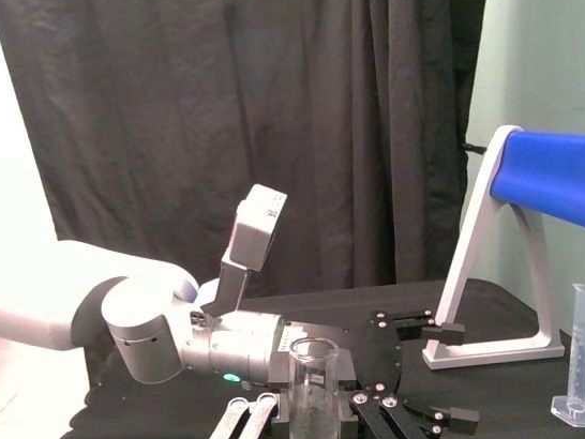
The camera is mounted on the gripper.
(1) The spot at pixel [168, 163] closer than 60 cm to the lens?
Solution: nope
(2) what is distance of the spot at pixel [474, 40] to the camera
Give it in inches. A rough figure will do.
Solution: 40 in from the camera.
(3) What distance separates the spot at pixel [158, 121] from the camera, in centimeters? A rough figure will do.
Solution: It's roughly 117 cm from the lens.
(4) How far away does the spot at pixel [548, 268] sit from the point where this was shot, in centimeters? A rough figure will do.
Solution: About 47 cm from the camera.
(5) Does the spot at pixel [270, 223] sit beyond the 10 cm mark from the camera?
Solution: yep
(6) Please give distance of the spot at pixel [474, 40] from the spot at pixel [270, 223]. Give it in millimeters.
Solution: roughly 973 mm
